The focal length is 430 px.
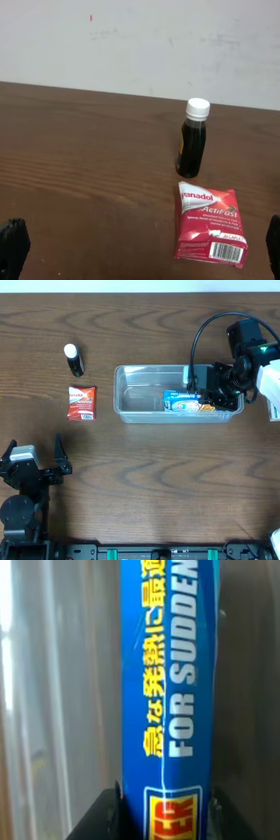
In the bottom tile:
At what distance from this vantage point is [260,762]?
204 millimetres

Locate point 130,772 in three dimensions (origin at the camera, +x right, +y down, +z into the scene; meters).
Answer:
(-0.002, 0.014, 0.083)

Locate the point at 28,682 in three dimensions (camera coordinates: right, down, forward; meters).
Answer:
(-0.052, -0.008, 0.203)

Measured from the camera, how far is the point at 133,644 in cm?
8.2

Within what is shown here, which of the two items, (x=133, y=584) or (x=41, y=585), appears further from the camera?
(x=41, y=585)

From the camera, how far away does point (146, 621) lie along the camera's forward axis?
0.262 ft

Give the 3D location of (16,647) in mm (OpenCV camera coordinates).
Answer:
(-58, -25, 202)

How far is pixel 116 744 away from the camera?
204 millimetres

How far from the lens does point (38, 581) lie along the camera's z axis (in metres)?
0.20

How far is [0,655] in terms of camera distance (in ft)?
0.66

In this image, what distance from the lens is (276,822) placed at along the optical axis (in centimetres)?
20.6

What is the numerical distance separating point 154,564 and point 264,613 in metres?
0.13

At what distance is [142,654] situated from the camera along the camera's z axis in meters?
0.08

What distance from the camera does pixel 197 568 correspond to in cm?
7.9

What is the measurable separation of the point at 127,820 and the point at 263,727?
134 mm

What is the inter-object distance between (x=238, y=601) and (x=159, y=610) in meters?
0.13

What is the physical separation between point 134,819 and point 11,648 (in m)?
0.14

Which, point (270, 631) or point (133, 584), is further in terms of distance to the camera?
point (270, 631)

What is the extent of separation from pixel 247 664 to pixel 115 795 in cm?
13.0

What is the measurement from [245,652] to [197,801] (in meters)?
0.13

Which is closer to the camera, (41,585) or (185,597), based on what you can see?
(185,597)
